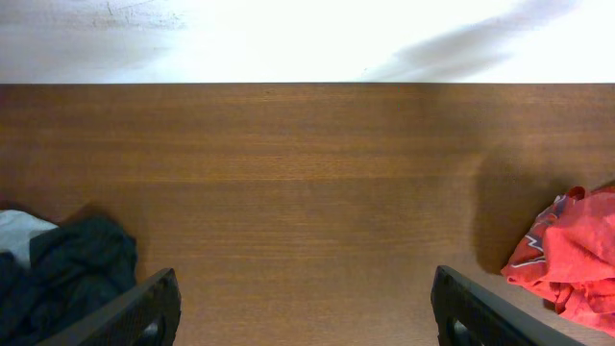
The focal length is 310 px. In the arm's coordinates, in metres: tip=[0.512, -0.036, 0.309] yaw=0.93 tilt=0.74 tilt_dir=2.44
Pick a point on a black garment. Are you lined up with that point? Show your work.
Black garment: at (80, 274)
Where the gripper would land if it went straight down: (291, 269)
Error right in the picture: about -0.247 m
Error up in the picture: about -0.008 m
Picture right, in the arm's axes = (cos(yaw), sin(yaw)) = (cos(0.93), sin(0.93)) = (0.598, 0.802)
Picture up, in the arm's axes = (-sin(yaw), cos(yaw)) = (-0.802, 0.598)
Move = error right * picture right + error up * picture up = -0.247 * (0.598, 0.802) + (-0.008) * (-0.802, 0.598) = (-0.141, -0.203) m
Target = tip + move = (0.512, -0.036) + (-0.141, -0.203) = (0.371, -0.239) m
Length of the move = sqrt((-0.141)^2 + (-0.203)^2) = 0.247 m
Lined up (within 0.02 m)? 0.247 >= 0.02, so no
